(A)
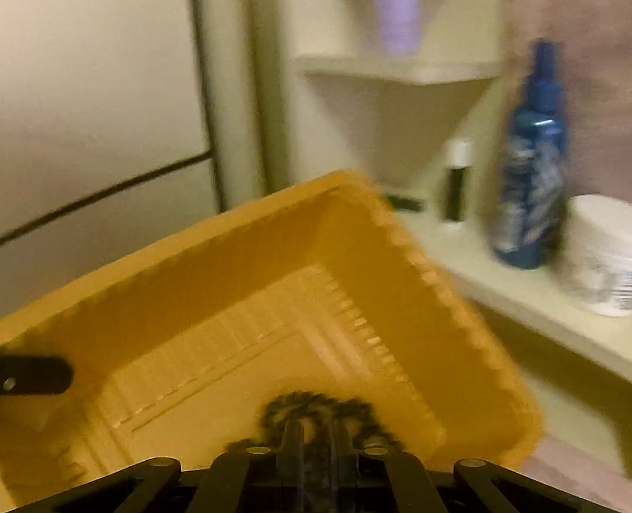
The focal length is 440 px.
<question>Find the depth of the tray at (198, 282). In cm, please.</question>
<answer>Roughly 23.7 centimetres</answer>
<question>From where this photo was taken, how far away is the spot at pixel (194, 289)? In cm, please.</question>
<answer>Roughly 23.9 centimetres</answer>
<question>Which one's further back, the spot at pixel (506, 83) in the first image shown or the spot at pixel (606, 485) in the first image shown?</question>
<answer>The spot at pixel (506, 83) in the first image shown</answer>
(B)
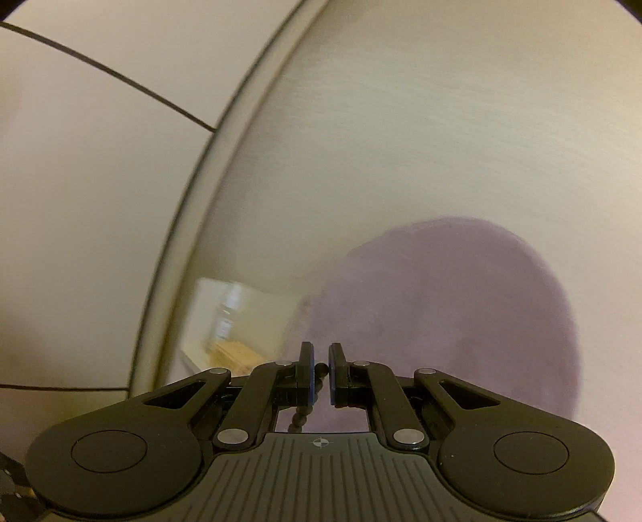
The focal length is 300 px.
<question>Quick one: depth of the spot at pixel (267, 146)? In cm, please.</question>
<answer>Roughly 55.1 centimetres</answer>
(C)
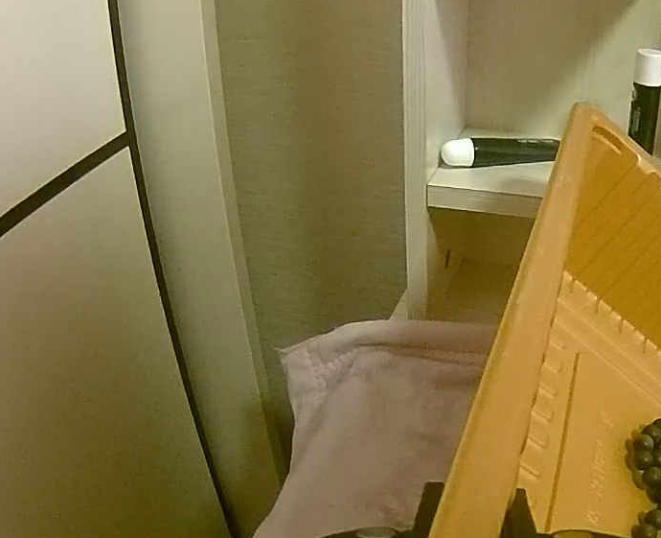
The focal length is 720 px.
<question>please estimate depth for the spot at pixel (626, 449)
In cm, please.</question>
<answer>Roughly 25.5 centimetres</answer>
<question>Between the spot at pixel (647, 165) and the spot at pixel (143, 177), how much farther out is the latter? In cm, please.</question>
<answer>Roughly 22.0 centimetres</answer>
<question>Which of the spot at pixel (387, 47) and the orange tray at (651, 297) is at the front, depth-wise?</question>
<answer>The orange tray at (651, 297)</answer>
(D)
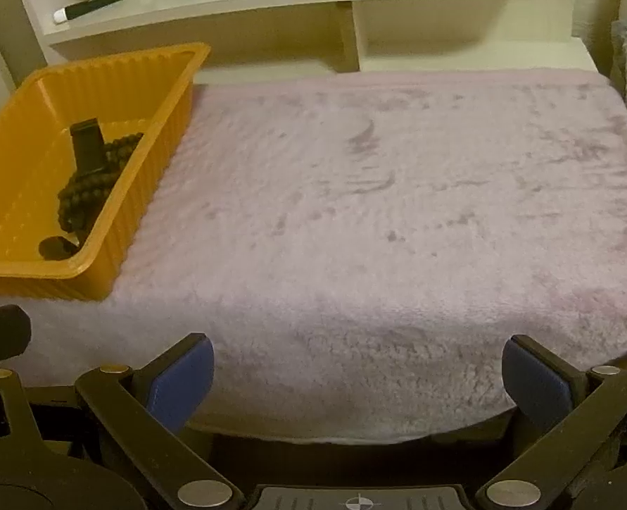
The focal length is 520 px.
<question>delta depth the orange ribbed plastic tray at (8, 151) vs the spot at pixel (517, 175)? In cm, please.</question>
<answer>Roughly 8.0 centimetres</answer>
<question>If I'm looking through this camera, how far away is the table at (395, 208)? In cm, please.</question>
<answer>Roughly 35.7 centimetres</answer>
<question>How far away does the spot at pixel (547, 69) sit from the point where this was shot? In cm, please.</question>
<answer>Roughly 44.3 centimetres</answer>
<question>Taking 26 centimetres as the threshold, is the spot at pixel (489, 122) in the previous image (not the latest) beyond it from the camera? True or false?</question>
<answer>True</answer>
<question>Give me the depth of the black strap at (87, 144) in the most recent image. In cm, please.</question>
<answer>Roughly 37.8 centimetres</answer>
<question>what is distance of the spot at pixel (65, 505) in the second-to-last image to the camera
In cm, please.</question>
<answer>Roughly 44.2 centimetres</answer>
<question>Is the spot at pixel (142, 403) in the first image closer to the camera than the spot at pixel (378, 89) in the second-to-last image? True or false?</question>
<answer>True</answer>
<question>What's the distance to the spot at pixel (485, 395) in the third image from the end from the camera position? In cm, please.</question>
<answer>Roughly 6.7 centimetres</answer>
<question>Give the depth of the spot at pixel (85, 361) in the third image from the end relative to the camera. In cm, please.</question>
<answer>Roughly 47.9 centimetres</answer>
